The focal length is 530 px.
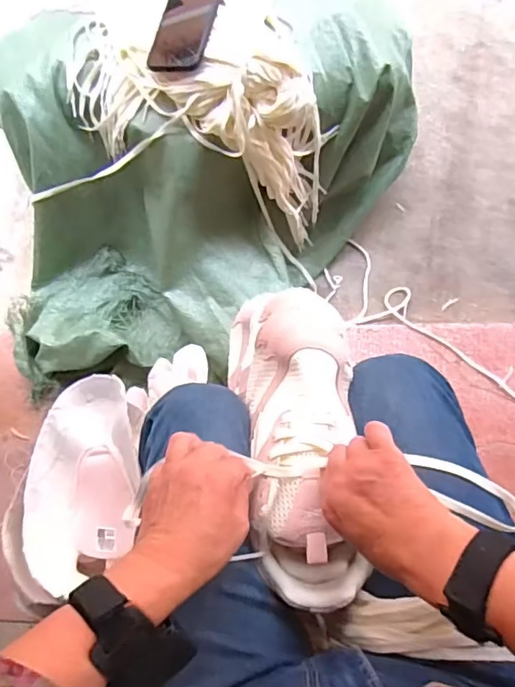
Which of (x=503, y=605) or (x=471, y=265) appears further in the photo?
(x=471, y=265)

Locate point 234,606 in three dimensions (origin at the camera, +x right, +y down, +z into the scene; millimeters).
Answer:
(-18, 205, 405)

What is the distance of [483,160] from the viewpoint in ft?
3.449

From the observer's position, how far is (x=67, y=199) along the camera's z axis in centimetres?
91.9

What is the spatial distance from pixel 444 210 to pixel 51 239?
0.731m

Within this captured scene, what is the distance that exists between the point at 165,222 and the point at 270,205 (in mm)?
173

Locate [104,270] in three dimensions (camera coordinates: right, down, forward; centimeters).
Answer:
(-27.9, -13.3, 97.8)

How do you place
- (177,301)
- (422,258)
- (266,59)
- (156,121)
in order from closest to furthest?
(266,59) < (156,121) < (177,301) < (422,258)

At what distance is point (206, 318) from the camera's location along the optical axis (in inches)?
34.98

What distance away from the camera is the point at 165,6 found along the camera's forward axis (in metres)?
0.785

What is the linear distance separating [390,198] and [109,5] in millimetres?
576

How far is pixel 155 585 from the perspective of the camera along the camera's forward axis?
318 millimetres

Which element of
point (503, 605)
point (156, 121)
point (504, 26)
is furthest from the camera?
point (504, 26)

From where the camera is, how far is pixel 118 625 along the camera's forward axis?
29.7 centimetres

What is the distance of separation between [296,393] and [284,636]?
0.203 metres

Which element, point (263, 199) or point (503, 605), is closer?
point (503, 605)

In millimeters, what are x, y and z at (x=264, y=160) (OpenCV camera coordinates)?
(10, -268, 792)

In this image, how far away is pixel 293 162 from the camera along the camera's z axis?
32.55 inches

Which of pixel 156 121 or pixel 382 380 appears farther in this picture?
pixel 156 121

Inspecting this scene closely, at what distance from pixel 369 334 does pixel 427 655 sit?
60.8cm

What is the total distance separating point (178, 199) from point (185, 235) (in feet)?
0.207

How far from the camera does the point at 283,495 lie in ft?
1.393

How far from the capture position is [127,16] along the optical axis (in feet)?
2.635
